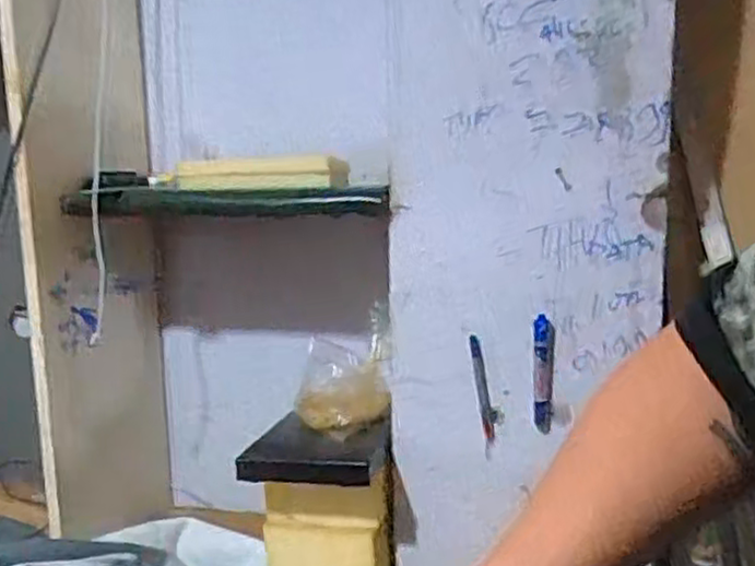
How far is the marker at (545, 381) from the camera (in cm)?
96.9
